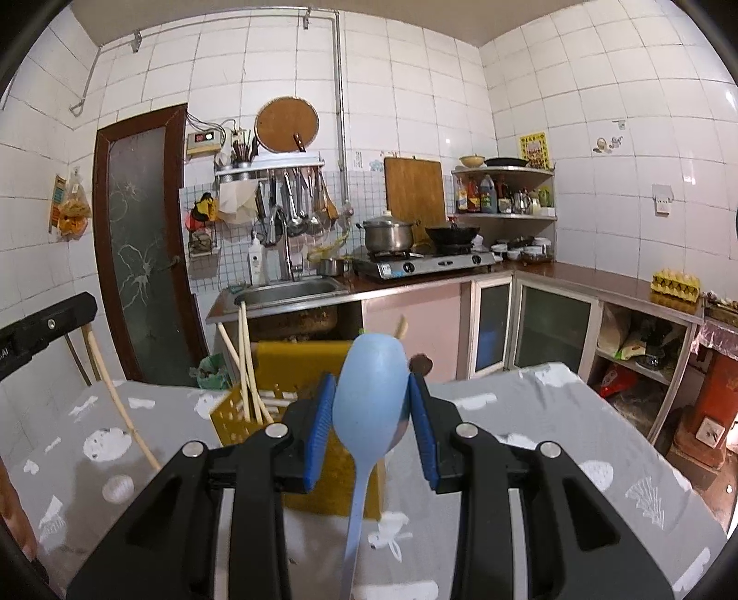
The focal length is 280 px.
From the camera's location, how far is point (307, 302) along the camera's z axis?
104.1cm

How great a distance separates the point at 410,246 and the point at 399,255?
0.227ft

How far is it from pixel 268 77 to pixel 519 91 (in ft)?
5.986

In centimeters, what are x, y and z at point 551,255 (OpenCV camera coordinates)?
(127.0, -33.6, 167.4)

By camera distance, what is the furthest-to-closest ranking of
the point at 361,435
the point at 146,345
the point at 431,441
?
the point at 146,345 → the point at 361,435 → the point at 431,441

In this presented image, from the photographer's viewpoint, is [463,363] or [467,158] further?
[467,158]

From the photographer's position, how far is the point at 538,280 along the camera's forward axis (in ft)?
4.276

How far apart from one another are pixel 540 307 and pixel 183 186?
2.043 metres

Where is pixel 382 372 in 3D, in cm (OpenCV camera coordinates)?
(0.5, 2.8, 11.4)

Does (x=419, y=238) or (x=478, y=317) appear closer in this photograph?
(x=478, y=317)

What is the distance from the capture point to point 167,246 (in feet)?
4.161

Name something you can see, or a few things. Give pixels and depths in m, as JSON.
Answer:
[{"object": "yellow holder", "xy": [300, 364], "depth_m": 0.274}, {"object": "blue spoon", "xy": [369, 397], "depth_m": 0.108}]

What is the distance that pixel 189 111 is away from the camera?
3.598 feet

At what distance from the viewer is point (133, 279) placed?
1231 mm

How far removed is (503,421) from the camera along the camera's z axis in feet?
1.140

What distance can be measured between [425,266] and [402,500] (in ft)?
3.727

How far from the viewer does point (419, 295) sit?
4.273 feet

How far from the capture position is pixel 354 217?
5.320 feet
